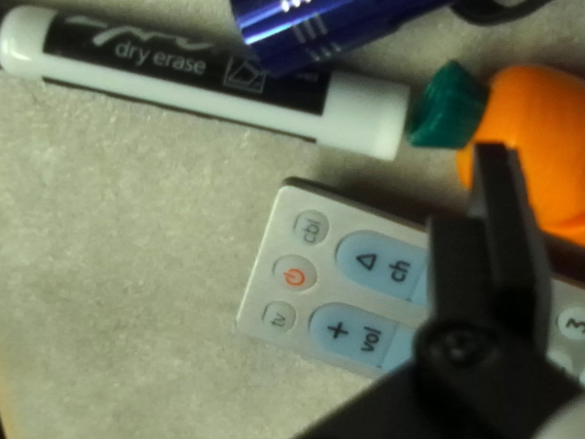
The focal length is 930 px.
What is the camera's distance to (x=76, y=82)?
0.21 meters

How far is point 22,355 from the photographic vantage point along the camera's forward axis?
11.34 inches

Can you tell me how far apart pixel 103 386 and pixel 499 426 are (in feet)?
0.69

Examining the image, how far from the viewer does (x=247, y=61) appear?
0.21 m

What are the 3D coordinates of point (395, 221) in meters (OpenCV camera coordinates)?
(0.025, 0.000, 0.221)

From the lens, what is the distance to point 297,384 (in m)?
0.28

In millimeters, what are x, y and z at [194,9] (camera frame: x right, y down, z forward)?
(-23, -49, 219)

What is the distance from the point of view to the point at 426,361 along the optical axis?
10.5cm

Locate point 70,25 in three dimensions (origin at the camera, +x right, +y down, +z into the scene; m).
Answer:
(-0.049, -0.044, 0.212)

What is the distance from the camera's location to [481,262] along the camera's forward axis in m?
0.12

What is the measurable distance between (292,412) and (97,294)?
67 mm

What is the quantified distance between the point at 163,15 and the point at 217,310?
88 millimetres

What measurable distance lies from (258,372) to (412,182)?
80 mm

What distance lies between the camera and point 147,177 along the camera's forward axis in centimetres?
24.7

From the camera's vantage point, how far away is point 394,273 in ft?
0.74

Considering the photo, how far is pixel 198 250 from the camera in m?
0.26

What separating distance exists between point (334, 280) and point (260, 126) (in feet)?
0.15
